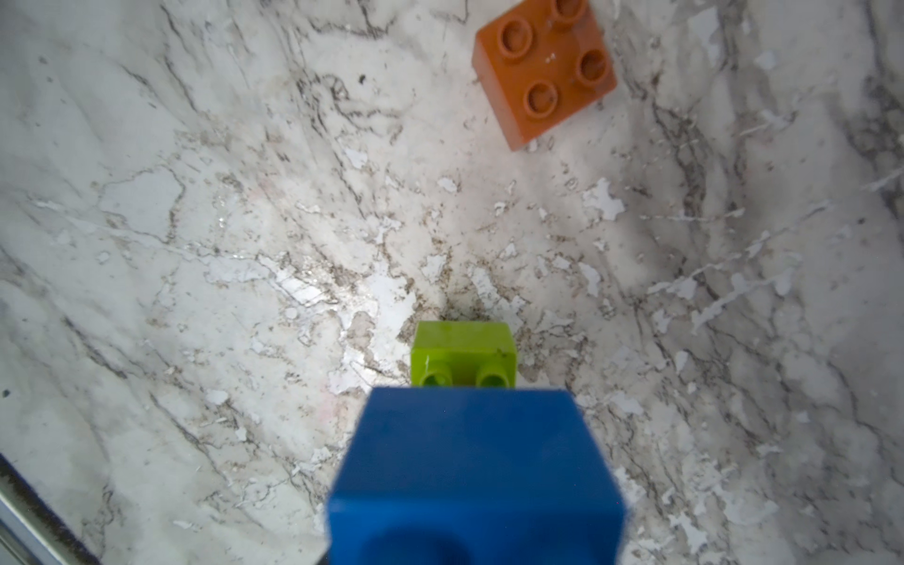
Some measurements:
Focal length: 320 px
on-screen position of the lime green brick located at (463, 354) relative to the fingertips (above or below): above
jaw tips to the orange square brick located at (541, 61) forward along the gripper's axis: 4.5 cm
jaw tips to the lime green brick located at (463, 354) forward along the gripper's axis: 1.2 cm
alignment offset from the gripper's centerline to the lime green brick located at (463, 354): right by 0.2 cm; up by 2.8 cm
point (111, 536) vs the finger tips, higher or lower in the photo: lower
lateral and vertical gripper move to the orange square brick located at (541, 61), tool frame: right by 2.4 cm; up by 10.0 cm
